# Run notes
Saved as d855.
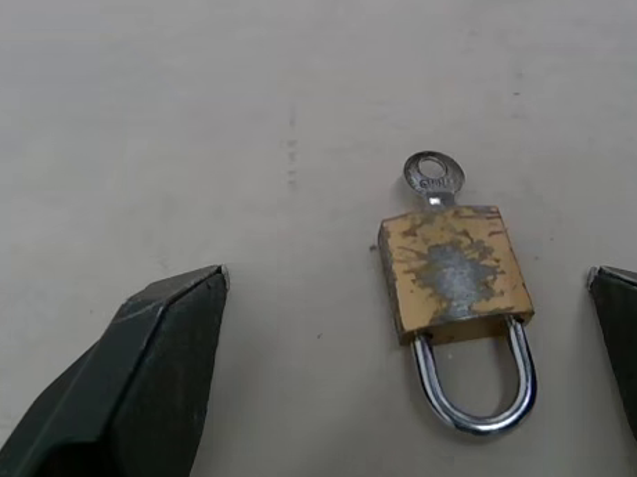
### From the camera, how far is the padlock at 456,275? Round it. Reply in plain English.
Somewhere near 0.09 metres.

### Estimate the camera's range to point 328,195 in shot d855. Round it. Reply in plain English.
I'd say 0.11 metres.

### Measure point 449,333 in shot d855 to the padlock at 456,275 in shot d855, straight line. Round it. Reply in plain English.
Roughly 0.01 metres.

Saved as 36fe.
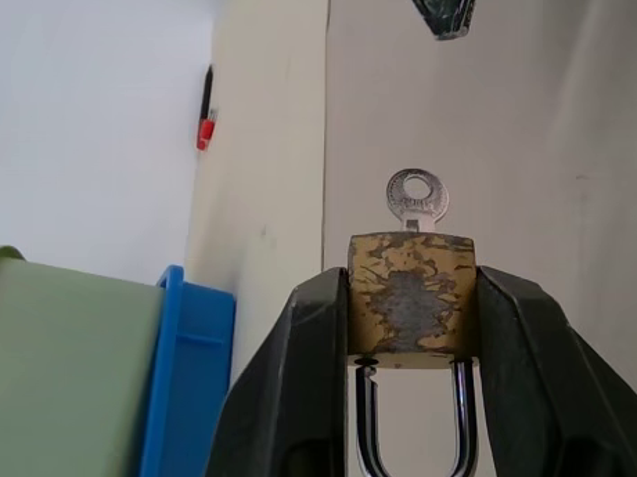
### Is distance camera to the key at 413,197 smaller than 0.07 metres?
nope

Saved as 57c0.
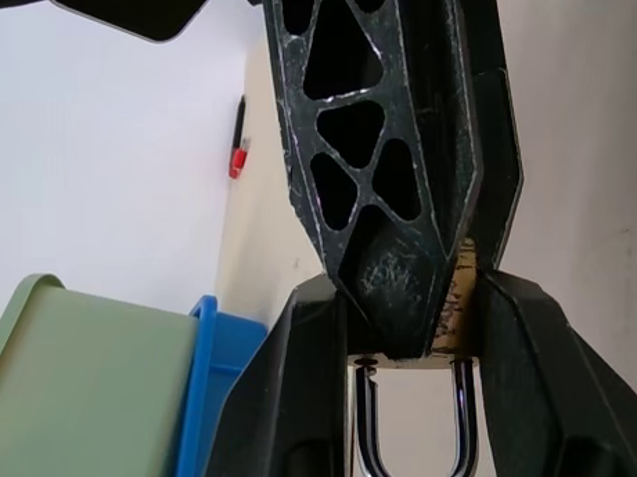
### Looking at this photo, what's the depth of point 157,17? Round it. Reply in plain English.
Around 0.14 metres.

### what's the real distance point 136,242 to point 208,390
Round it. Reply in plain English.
It comes to 0.33 metres.

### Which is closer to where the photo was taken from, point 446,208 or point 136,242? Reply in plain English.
I'd say point 446,208.

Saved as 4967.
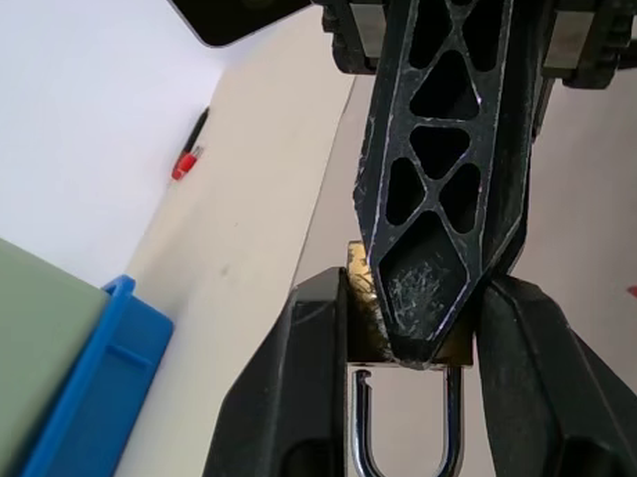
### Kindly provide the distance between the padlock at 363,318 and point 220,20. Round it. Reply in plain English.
I'd say 0.10 metres.

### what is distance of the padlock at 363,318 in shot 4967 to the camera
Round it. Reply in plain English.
That's 0.09 metres.

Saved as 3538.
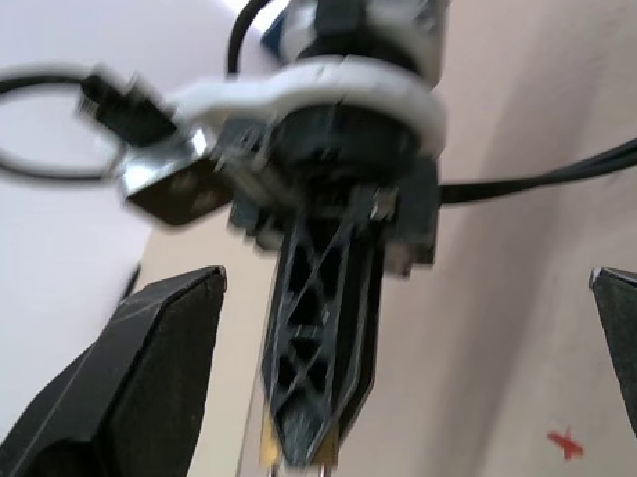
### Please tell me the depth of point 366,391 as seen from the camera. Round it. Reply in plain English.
Estimated at 0.15 metres.

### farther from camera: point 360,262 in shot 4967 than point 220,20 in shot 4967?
nope

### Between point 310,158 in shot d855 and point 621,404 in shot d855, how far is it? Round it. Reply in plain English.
I get 0.08 metres.

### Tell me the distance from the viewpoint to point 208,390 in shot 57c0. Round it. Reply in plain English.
Estimated at 0.43 metres.

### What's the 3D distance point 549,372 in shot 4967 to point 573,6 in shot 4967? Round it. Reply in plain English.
The distance is about 0.07 metres.

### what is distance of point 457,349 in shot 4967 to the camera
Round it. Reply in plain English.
Estimated at 0.08 metres.

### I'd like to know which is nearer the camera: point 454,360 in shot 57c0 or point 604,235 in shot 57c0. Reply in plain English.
Point 454,360 in shot 57c0 is nearer.

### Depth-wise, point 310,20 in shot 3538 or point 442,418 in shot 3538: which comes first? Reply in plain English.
Point 310,20 in shot 3538 is closer.

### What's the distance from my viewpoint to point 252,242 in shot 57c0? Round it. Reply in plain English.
The camera is 0.60 metres from point 252,242 in shot 57c0.

